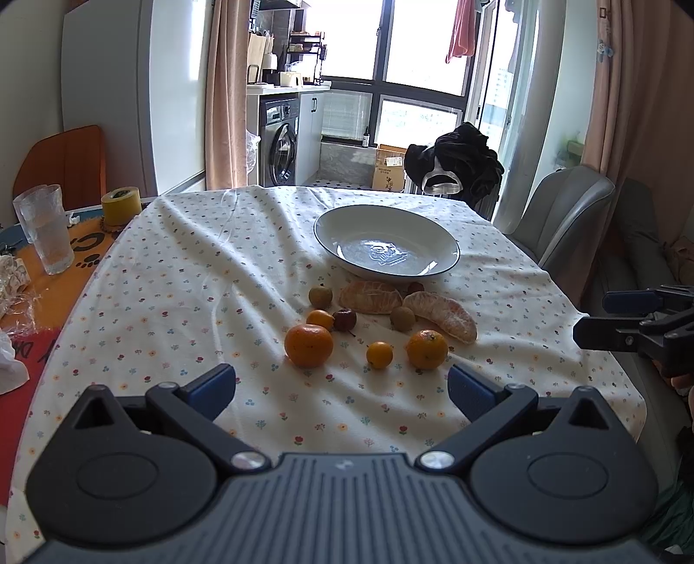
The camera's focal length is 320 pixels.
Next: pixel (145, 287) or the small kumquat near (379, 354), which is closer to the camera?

the small kumquat near (379, 354)

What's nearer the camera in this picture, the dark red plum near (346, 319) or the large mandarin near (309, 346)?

the large mandarin

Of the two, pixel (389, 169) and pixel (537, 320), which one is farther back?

pixel (389, 169)

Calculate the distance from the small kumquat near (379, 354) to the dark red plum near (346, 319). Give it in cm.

6 cm

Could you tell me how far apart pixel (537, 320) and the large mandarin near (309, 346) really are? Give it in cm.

32 cm

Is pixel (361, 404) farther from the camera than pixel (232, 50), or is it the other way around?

pixel (232, 50)

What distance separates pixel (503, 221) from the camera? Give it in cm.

141 cm

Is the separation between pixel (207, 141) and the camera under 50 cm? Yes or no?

no

